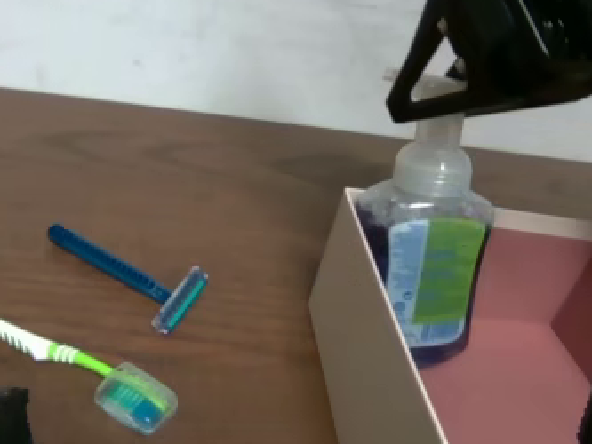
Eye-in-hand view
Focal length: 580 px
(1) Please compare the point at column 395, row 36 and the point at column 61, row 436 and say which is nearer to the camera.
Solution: the point at column 61, row 436
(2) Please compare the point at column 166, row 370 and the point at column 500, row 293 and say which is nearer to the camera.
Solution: the point at column 166, row 370
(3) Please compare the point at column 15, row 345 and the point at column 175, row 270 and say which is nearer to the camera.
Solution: the point at column 15, row 345
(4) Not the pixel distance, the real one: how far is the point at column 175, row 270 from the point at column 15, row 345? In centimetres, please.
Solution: about 11.4 centimetres
